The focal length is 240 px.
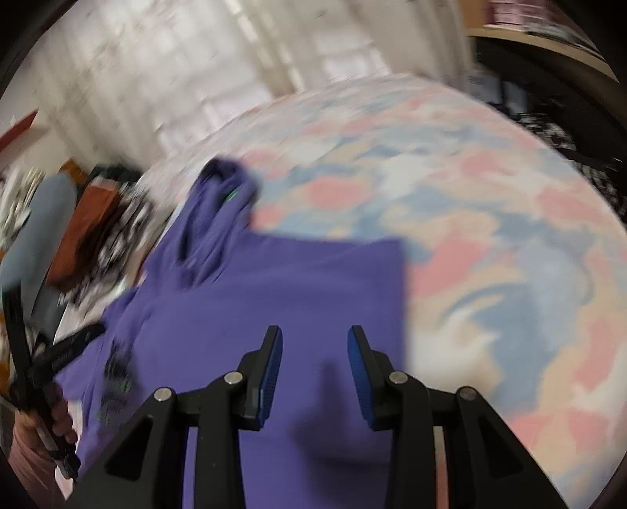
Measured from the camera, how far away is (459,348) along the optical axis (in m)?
0.160

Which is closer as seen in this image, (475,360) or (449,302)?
(475,360)

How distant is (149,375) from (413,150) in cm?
49.9

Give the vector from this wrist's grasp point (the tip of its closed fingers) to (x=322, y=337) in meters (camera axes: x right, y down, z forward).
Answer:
(0.006, 0.021, 0.063)

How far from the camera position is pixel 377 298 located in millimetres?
194

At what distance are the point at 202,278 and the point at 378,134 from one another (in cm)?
39.7

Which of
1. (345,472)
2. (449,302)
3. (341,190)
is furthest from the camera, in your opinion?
(341,190)

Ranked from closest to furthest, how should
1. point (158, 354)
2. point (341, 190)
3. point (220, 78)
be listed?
point (158, 354) → point (341, 190) → point (220, 78)

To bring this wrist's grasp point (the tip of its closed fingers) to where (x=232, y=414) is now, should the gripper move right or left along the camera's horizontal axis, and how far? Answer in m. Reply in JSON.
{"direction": "left", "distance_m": 0.026}

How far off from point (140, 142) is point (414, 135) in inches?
55.03

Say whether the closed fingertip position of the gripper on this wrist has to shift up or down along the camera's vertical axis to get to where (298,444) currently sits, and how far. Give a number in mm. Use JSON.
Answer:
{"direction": "down", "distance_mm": 95}

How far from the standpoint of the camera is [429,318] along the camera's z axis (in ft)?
0.611

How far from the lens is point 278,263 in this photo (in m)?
0.263

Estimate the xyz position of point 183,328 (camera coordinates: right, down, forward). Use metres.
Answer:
(-0.153, 0.071, 0.247)

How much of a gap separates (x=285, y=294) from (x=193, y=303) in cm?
12.6

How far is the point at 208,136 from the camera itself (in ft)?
3.098

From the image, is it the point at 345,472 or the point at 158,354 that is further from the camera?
the point at 158,354

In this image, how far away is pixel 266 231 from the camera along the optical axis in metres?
0.329

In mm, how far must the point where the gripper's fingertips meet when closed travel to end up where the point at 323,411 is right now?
73

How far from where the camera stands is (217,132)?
0.911 m

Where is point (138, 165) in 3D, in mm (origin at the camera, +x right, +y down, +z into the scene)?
(-1023, -603, 1031)

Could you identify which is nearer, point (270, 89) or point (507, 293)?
point (507, 293)

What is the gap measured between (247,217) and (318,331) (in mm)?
206

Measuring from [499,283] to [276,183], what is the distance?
36.7 centimetres

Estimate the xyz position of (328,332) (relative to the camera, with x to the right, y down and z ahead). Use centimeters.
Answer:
(1.2, 5.3, 19.2)

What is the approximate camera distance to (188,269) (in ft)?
1.014

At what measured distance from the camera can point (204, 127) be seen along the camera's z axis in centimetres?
104.5
